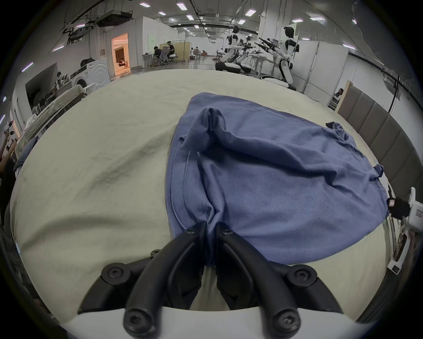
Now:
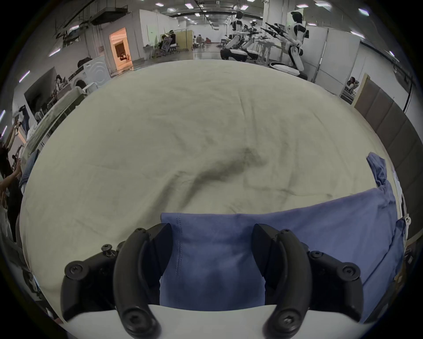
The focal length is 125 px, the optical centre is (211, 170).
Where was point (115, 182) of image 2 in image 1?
[137, 128]
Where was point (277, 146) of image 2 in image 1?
[250, 117]
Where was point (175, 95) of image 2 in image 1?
[179, 90]
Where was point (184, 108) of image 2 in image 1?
[186, 97]
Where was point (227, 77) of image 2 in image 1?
[219, 82]
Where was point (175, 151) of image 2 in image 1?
[182, 114]
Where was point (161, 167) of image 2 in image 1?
[173, 120]
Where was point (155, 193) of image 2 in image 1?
[168, 130]
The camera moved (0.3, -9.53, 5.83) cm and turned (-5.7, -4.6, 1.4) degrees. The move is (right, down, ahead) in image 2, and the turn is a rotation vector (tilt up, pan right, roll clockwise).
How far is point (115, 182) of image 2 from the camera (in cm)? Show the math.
Same point in image 1: (137, 128)
Lens distortion: too large to triangulate
Estimated depth ≈ 11.6 cm
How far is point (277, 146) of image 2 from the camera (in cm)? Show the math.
Same point in image 1: (250, 117)
Lens distortion: too large to triangulate
Estimated depth ≈ 14.7 cm
